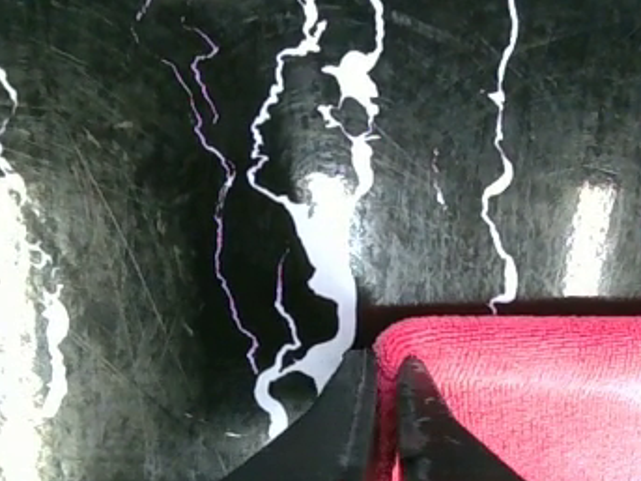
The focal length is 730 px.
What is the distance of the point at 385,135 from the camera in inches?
5.57

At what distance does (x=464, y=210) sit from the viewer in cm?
14.8

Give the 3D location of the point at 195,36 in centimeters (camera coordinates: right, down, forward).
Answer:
(-2.1, -3.5, 13.2)

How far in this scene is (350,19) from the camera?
0.14 metres

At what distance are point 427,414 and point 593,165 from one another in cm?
7.2

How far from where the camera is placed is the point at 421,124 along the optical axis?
5.60 inches

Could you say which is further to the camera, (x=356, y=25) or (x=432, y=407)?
(x=356, y=25)

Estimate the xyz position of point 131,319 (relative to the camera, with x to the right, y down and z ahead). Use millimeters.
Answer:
(-35, 15, 142)

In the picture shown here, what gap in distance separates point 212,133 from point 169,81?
0.01 metres

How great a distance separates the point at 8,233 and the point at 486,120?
91mm

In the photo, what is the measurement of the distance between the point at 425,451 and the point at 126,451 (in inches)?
3.10

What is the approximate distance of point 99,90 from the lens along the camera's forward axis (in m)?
0.13

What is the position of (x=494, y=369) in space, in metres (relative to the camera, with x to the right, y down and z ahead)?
(0.037, 0.028, 0.152)

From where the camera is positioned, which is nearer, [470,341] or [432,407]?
[432,407]

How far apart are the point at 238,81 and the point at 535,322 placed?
0.08 meters

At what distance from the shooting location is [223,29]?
0.13m

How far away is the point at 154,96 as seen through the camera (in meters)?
0.13

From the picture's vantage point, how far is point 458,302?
0.500 ft

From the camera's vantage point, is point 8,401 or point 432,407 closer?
point 432,407

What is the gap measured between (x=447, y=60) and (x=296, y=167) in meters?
0.04

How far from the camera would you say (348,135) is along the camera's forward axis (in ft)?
0.46
